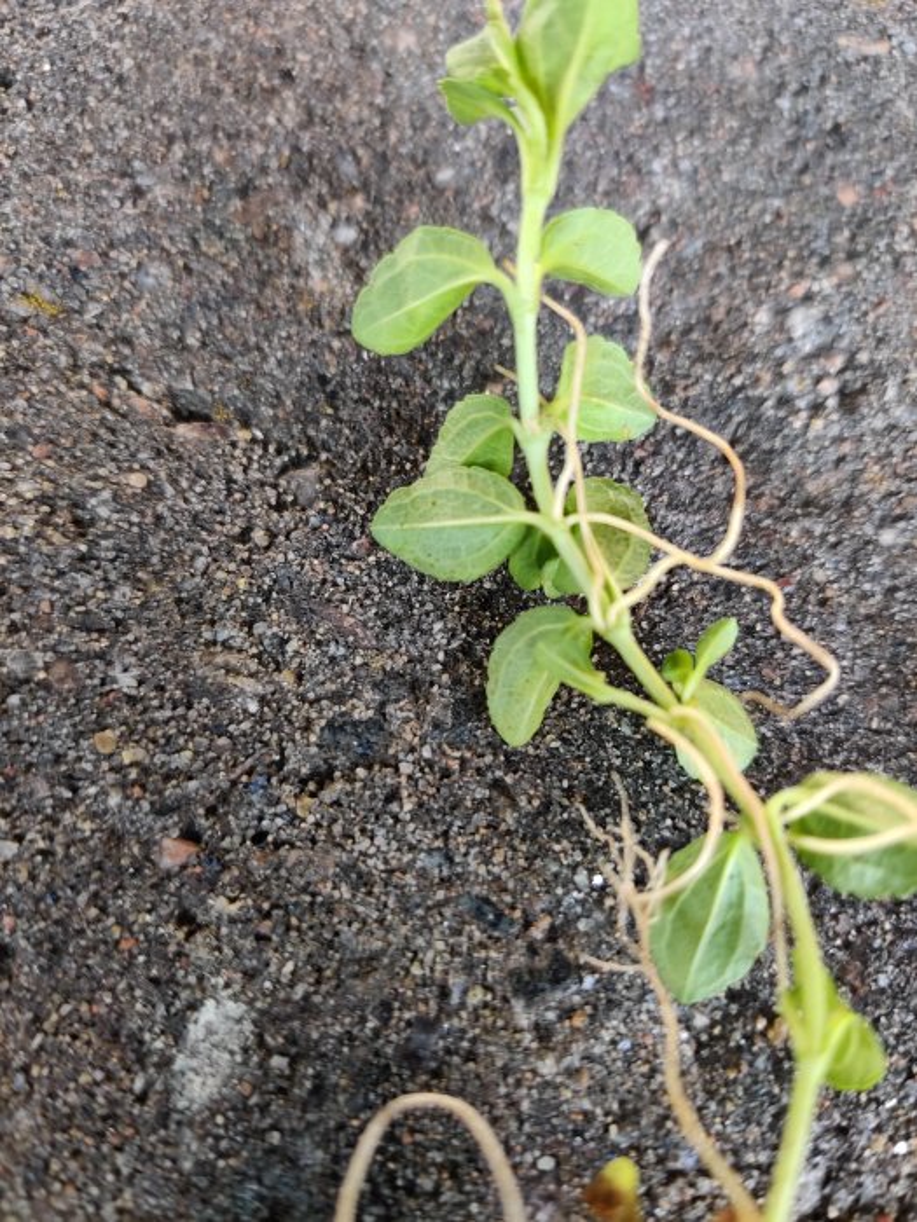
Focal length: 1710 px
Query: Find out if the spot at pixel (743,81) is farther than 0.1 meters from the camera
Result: yes
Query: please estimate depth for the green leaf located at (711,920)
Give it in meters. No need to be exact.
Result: Estimated at 0.13 meters.
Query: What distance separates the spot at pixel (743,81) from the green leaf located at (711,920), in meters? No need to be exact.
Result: Just about 0.09 meters.
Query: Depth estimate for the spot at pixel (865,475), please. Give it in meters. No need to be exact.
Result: I'd say 0.17 meters.
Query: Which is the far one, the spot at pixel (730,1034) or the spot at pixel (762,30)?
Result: My answer is the spot at pixel (762,30).
